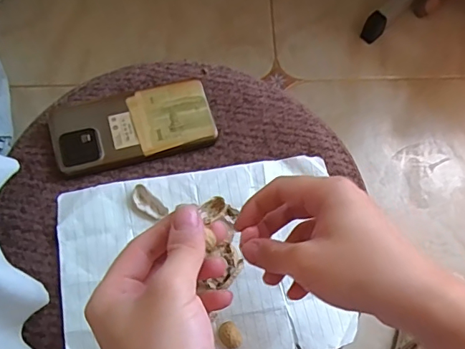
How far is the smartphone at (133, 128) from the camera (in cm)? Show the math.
Edges: (51, 145), (211, 111)
Actual size parallel to the image plane ≈ 15.8 cm
Size in pixels = sqrt((211 - 51)^2 + (145 - 111)^2) = 164 px
Focal length ≈ 450 px
Distance = focal length * actual size / size in pixels = 450 * 15.8 / 164 = 43.4 cm
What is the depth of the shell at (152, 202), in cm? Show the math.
Edges: (134, 186), (166, 215)
Actual size parallel to the image plane ≈ 3.9 cm
Size in pixels = sqrt((166 - 134)^2 + (215 - 186)^2) = 43 px
Distance = focal length * actual size / size in pixels = 450 * 3.9 / 43 = 40.8 cm
